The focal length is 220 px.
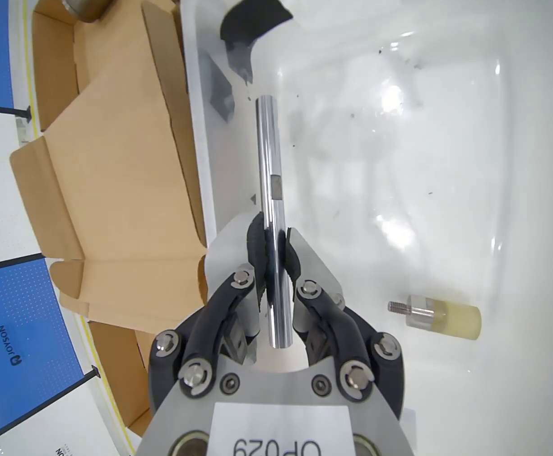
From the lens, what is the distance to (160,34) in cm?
13.9

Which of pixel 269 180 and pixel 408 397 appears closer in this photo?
pixel 269 180

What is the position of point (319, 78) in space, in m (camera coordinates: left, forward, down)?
(-0.037, 0.184, -0.127)

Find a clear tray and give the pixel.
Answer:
[196,126]

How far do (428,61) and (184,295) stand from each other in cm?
28.7

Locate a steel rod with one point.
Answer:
(270,148)

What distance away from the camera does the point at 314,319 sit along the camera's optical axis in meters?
0.081

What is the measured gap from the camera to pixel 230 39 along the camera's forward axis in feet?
0.490

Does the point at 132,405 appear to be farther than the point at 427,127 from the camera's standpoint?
Yes

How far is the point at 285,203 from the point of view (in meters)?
0.214

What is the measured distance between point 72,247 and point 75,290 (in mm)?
68

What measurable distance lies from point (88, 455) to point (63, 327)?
1425 mm

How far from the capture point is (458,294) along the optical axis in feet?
0.547

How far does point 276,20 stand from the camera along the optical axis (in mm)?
142

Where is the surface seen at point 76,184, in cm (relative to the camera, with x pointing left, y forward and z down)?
(27.8, 28.4, -6.1)

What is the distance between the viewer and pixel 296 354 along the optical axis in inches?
9.40

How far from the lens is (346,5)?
166 mm

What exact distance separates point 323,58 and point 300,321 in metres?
0.204

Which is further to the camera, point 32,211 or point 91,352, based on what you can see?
point 91,352
